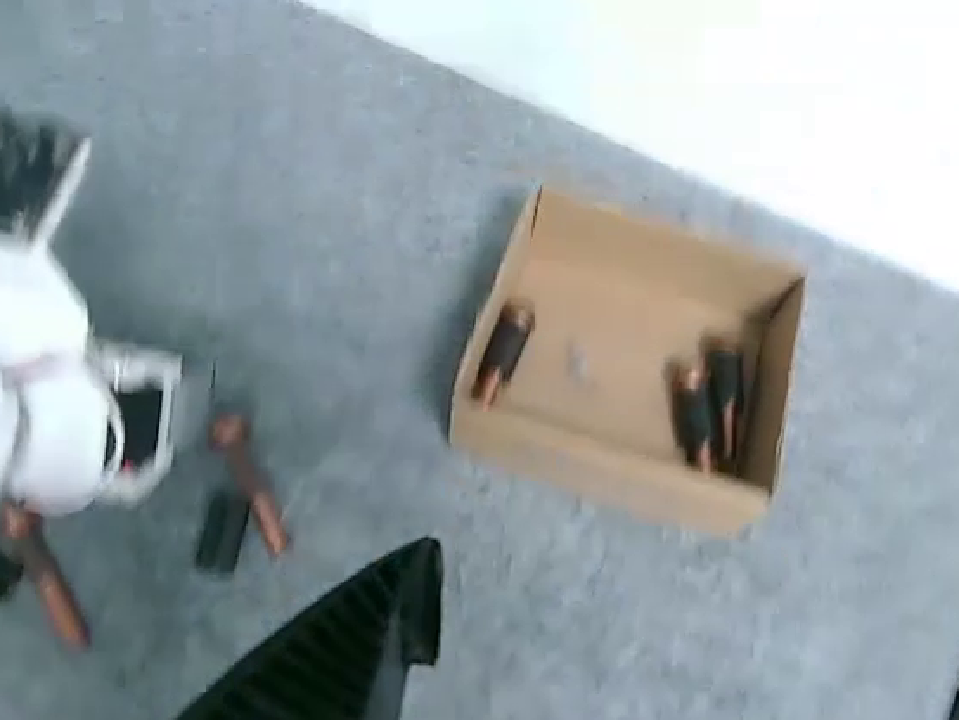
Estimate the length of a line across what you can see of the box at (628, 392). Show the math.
Actual size ≈ 15.6 cm
Endpoints: (593, 499), (683, 230)
Size in pixels = √((683 - 593)² + (499 - 230)²) = 284 px
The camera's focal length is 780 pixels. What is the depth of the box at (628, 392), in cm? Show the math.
Depth = focal length · actual size / size in pixels = 780 · 15.6 / 284 = 42.8 cm
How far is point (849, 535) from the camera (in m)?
0.405
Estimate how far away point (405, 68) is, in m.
0.530
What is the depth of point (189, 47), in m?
0.514
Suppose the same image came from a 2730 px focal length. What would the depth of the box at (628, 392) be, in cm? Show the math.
Depth = focal length · actual size / size in pixels = 2730 · 15.6 / 284 = 150.0 cm
